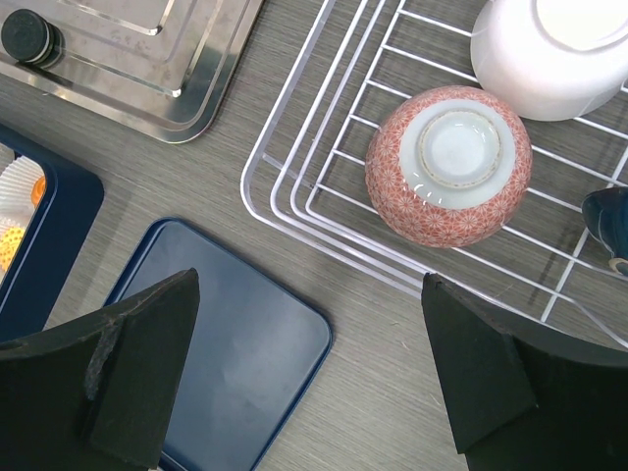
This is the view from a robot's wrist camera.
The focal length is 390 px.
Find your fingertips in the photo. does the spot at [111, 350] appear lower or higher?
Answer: lower
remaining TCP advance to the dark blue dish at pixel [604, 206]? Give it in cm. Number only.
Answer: 6.3
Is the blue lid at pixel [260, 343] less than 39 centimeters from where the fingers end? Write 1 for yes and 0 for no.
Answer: 1
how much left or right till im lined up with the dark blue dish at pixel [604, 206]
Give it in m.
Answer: 0.160 to the right
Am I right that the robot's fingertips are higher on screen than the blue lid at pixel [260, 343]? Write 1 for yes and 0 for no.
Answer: 1
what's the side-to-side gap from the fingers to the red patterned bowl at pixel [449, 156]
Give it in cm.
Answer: 8.4 to the right
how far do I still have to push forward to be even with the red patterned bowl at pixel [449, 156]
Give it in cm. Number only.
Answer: 10.3
